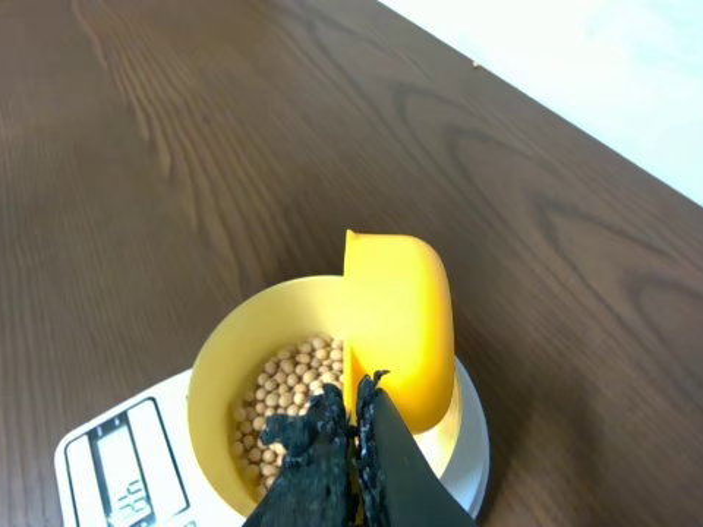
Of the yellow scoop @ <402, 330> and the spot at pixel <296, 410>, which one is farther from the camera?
spot at pixel <296, 410>
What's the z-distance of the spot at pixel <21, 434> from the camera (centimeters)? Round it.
28
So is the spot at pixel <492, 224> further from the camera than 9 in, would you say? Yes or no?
yes
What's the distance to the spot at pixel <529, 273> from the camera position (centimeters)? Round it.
35
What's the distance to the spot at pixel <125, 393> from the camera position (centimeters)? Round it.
29
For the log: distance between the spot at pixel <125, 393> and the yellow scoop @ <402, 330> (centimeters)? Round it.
24
